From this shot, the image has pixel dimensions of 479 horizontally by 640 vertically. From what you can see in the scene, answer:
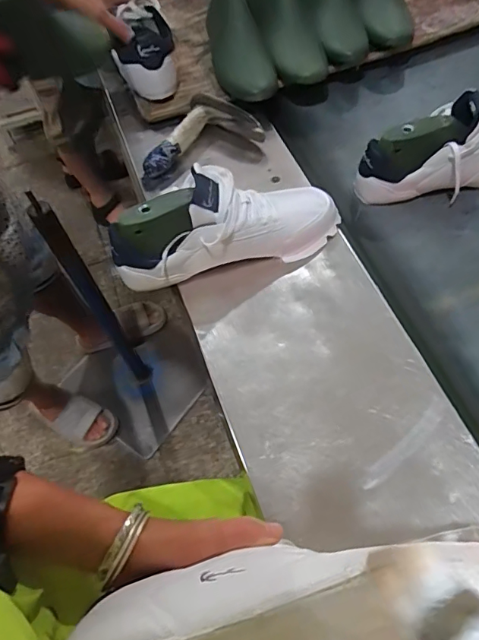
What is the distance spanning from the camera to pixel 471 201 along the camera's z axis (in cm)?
69.9

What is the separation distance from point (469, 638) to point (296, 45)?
808mm

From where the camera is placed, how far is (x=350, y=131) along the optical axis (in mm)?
816

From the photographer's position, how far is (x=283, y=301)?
0.61 metres

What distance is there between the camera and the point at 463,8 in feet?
2.89

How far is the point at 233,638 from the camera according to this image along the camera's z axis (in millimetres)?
263

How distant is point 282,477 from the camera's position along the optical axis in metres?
0.49

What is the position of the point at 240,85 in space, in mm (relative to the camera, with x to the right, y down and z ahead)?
(2, -388, 784)

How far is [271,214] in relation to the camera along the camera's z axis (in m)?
0.60

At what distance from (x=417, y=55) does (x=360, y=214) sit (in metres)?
0.39

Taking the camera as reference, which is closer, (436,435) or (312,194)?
(436,435)

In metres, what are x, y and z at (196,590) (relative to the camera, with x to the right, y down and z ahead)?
(-0.026, 0.168, 0.293)

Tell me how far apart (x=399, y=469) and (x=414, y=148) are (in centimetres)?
42.7

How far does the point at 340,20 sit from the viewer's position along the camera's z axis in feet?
2.62

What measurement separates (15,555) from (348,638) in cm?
24.3

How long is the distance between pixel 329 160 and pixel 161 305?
2.640 feet

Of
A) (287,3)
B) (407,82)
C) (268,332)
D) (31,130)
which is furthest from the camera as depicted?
(31,130)

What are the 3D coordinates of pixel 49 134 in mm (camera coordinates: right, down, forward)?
(-497, -487, 1259)

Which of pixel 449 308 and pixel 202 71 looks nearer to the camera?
pixel 449 308

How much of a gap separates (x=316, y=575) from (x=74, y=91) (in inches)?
47.78

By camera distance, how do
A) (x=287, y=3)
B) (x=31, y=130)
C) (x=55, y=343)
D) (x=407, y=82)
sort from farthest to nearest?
1. (x=31, y=130)
2. (x=55, y=343)
3. (x=407, y=82)
4. (x=287, y=3)

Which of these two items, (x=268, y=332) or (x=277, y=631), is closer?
(x=277, y=631)

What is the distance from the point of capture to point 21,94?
176.8 cm
